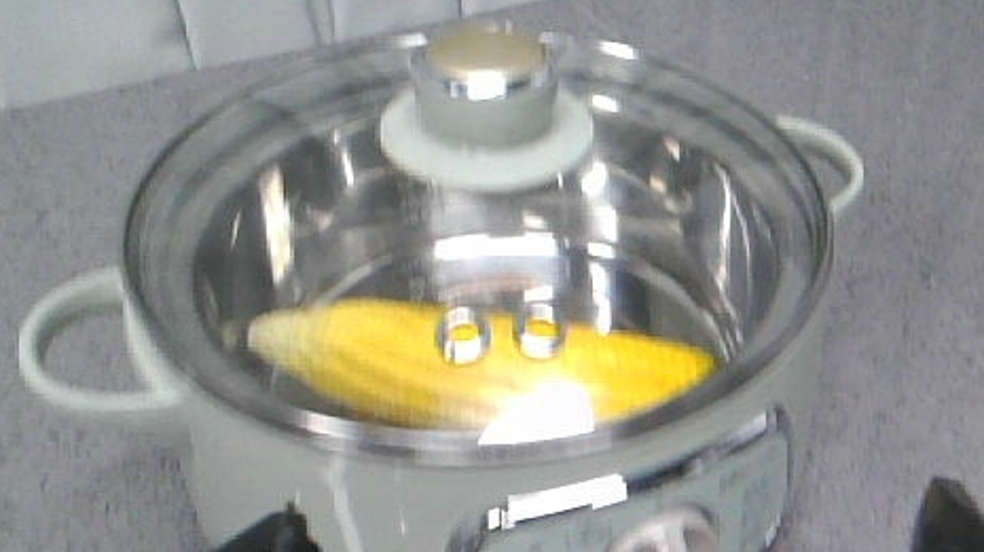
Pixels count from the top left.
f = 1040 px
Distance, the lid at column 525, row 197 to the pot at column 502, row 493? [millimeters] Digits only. 95
